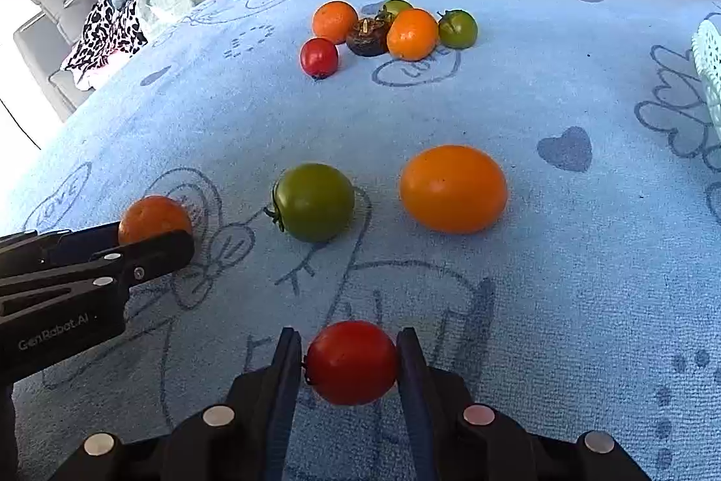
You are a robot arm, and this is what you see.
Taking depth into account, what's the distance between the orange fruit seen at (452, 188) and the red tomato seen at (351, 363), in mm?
80 millimeters
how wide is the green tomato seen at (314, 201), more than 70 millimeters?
no
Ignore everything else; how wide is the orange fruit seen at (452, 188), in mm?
45 millimeters
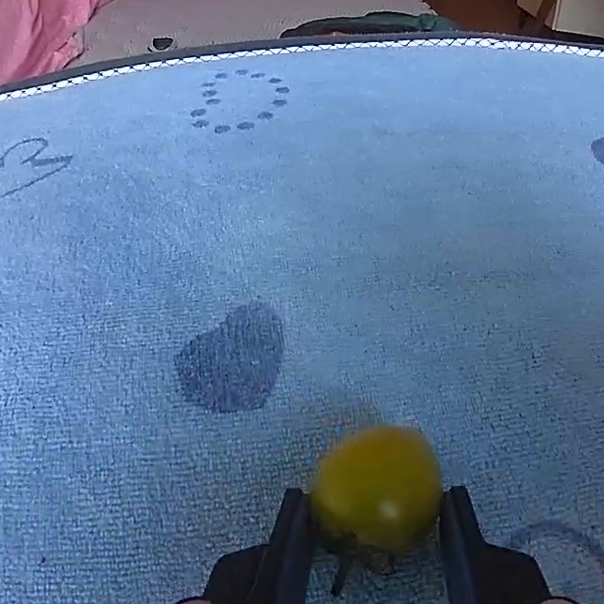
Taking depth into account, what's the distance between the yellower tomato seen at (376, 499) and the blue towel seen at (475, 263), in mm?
107 millimeters
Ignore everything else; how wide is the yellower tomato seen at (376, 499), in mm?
27 millimeters
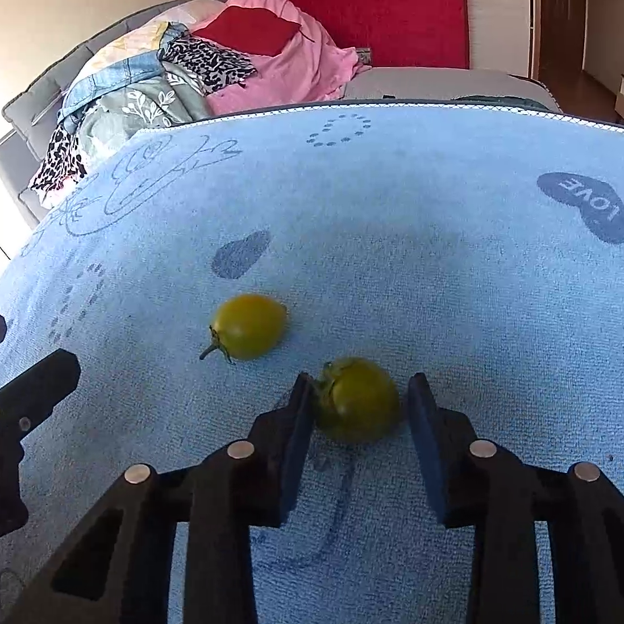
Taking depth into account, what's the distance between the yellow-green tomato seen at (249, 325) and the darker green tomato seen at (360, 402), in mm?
57 millimeters
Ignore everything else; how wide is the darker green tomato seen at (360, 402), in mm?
27 millimeters
